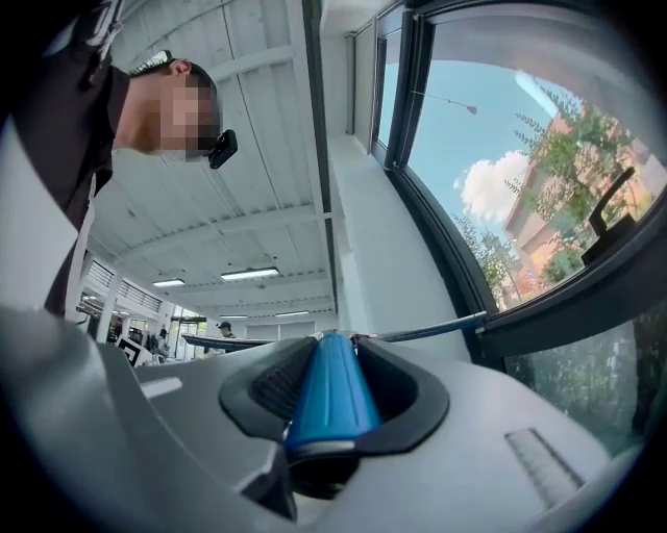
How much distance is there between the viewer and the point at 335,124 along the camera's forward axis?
3.302 ft

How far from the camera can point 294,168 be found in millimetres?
1583

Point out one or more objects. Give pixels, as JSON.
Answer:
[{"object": "blue handle", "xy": [330, 391]}, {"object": "blade", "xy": [423, 333]}]

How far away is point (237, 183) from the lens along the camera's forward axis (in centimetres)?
158.3

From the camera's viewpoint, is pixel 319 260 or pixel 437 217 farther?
pixel 319 260

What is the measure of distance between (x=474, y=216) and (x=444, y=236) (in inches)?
5.16

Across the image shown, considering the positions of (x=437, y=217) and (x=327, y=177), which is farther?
(x=327, y=177)

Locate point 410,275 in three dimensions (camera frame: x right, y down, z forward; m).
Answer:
(0.209, 0.039, 0.431)

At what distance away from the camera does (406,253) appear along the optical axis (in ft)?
1.543

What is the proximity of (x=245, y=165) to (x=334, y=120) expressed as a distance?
1078 millimetres

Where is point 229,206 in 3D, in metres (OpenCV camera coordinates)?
(-1.460, -0.750, 1.825)

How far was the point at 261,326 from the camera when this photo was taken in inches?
195.82

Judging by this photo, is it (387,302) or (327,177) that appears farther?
(327,177)

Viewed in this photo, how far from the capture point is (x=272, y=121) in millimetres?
1117

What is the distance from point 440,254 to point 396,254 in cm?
14.5

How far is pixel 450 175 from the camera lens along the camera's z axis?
46.7 cm

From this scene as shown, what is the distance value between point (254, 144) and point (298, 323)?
16.732 ft

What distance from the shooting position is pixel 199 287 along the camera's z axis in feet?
11.007
